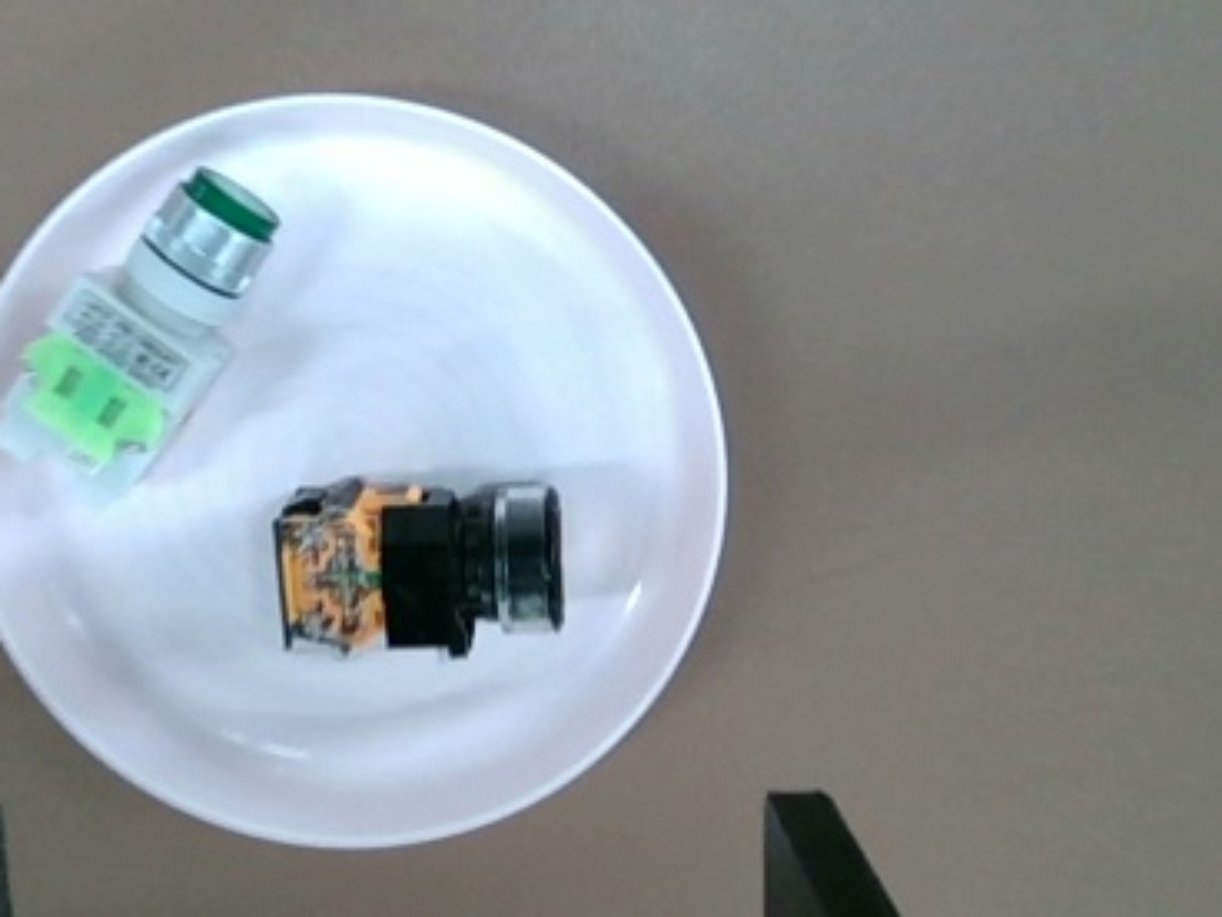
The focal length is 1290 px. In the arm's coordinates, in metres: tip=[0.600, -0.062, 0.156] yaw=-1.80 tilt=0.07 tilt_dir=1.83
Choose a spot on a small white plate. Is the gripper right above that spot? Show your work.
Small white plate: at (456, 320)
Where the gripper would land: (451, 519)
Offset right in the image: about 0.000 m
Offset up in the image: about 0.043 m
Image right, in the arm's axes = (cos(yaw), sin(yaw)) = (cos(-1.80), sin(-1.80)) = (-0.227, -0.974)
Image up, in the arm's axes = (-sin(yaw), cos(yaw)) = (0.974, -0.227)
Move = offset right * image right + offset up * image up = 0.000 * (-0.227, -0.974) + 0.043 * (0.974, -0.227) = (0.042, -0.010) m
Goal = tip + move = (0.600, -0.062) + (0.042, -0.010) = (0.642, -0.072) m
Distance to move = sqrt(0.042^2 + (-0.010)^2) = 0.043 m
Lined up (within 0.02 m)? 0.043 >= 0.02, so no
